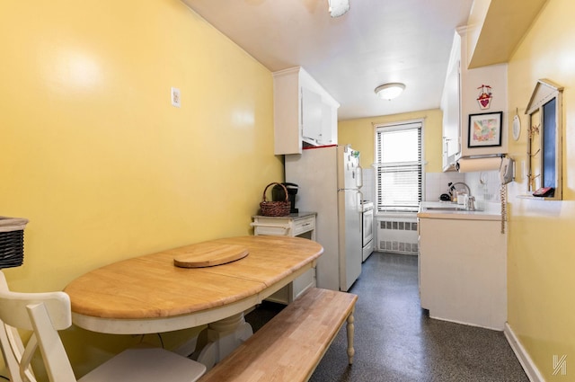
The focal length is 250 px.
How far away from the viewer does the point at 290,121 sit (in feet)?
9.22

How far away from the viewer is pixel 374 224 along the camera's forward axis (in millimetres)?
4461

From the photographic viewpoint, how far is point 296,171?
2939mm

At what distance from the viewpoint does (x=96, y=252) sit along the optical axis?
1306 millimetres

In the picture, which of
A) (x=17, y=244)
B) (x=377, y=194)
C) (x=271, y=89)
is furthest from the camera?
(x=377, y=194)

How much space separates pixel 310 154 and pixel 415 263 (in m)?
2.38

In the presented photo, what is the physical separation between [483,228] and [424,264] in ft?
1.78

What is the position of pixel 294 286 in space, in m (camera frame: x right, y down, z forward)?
(0.07, 0.92, 2.46)

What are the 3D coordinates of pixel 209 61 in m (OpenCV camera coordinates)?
(-0.62, -1.03, 2.02)

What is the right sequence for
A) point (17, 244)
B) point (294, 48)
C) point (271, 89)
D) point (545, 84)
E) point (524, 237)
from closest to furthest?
point (17, 244) < point (545, 84) < point (524, 237) < point (294, 48) < point (271, 89)

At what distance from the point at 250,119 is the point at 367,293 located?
2.22m

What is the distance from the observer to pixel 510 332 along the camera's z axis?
183 cm

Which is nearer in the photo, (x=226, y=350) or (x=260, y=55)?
(x=226, y=350)

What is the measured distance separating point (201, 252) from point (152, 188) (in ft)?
1.69

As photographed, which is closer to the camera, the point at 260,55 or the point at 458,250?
the point at 458,250

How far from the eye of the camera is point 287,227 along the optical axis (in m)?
2.33

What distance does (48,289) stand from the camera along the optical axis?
1.12 metres

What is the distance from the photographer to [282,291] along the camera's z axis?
2.51 metres

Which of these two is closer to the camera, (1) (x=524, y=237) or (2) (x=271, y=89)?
(1) (x=524, y=237)

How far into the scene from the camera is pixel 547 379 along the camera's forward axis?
1318 millimetres

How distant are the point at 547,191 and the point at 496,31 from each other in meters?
1.06

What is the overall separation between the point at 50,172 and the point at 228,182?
1196 millimetres

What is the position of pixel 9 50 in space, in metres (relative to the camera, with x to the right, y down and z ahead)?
(-1.13, -0.57, 1.03)
